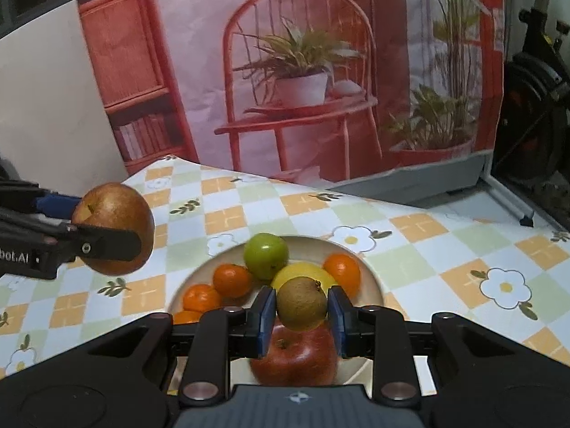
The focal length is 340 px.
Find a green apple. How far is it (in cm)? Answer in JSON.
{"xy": [266, 255], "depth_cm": 32.2}
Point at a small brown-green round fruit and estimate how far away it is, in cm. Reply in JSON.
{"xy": [302, 303], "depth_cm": 12.9}
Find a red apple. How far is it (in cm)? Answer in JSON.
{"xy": [295, 354], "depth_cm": 20.4}
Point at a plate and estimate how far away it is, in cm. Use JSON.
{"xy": [377, 284], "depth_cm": 28.7}
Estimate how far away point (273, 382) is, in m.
0.199
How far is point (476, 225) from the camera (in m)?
0.375
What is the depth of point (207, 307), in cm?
29.2
